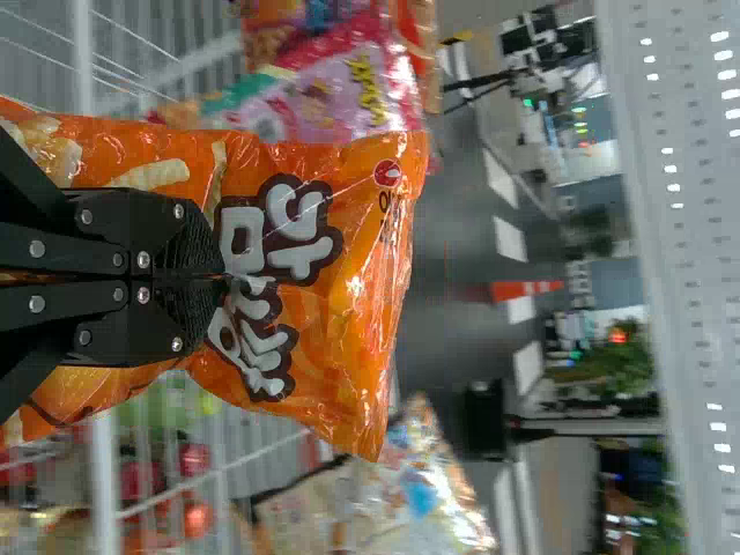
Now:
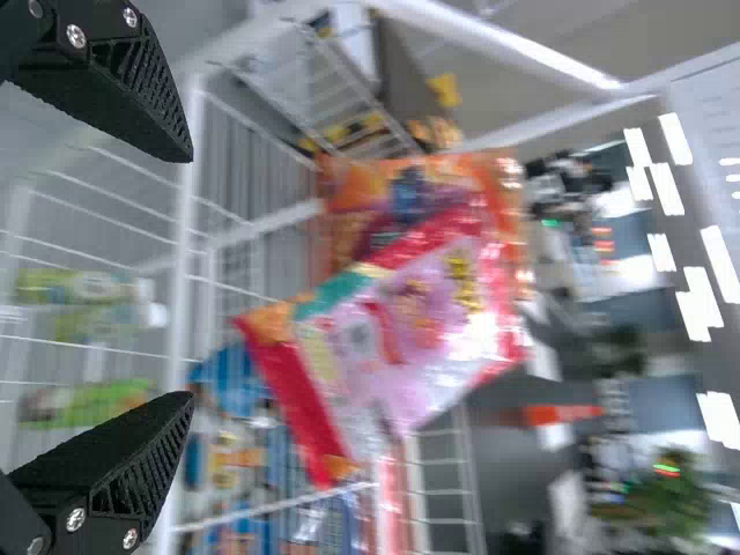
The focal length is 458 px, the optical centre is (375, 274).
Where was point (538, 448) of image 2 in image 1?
[503, 320]
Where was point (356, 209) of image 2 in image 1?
[274, 26]
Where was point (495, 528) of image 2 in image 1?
[459, 388]
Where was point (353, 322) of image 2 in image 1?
[258, 117]
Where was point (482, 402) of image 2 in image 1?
[453, 278]
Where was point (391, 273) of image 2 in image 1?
[295, 74]
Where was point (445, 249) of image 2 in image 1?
[347, 53]
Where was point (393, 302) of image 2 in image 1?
[298, 102]
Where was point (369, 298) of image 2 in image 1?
[274, 97]
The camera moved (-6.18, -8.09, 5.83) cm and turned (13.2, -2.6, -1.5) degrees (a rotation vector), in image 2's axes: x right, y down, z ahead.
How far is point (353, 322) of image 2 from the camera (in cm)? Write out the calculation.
In image 1: (258, 117)
Lens distortion: small
Corrected for the turn = (258, 117) rotated by (-13.2, 2.6, 1.5) degrees = (288, 227)
Parallax in y = 227 - 322 = -95 px
Pixels from centre = 227 - 274 = -47 px
Depth = (focal length * move down - pixels from centre * move ahead) / parallax = (458 * (-8.09) - (-47) * 5.83) / (-95) = (-3705.22 - (-274.01)) / (-95) = -3431.21 / (-95) = 36.1 cm
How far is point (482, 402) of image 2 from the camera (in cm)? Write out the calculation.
In image 1: (453, 278)
Lens distortion: small
Corrected for the turn = (453, 278) rotated by (-13.2, 2.6, 1.5) degrees = (476, 389)
Parallax in y = 389 - 402 = -13 px
Pixels from centre = 389 - 274 = 115 px
Depth = (focal length * move down - pixels from centre * move ahead) / parallax = (458 * (-8.09) - 115 * 5.83) / (-13) = (-3705.22 - 670.45) / (-13) = -4375.67 / (-13) = 336.6 cm
